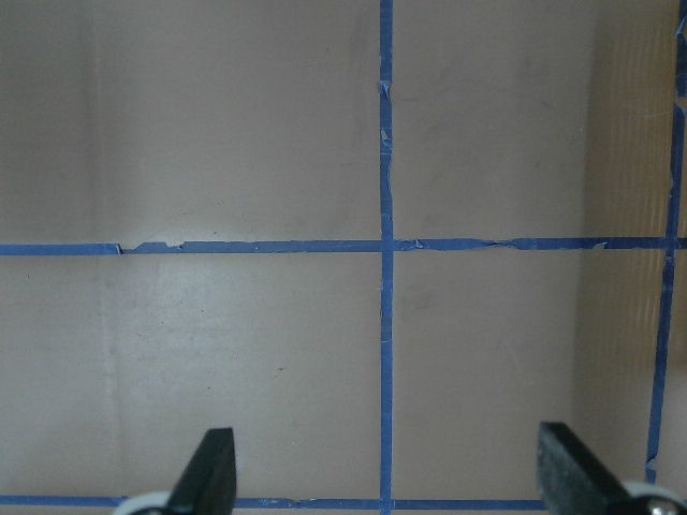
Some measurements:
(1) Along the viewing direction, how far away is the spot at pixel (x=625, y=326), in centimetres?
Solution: It's roughly 42.3 centimetres from the lens.
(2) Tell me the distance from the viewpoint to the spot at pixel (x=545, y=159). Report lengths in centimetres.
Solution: The spot at pixel (x=545, y=159) sits about 40.6 centimetres away.
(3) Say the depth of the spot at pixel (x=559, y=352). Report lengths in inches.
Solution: Looks like 16.8 inches.
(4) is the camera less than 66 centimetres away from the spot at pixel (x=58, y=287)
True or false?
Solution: true
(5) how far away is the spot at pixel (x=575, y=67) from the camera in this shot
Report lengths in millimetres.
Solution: That's 396 millimetres.
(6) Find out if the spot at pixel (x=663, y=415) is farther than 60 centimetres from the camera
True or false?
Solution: false
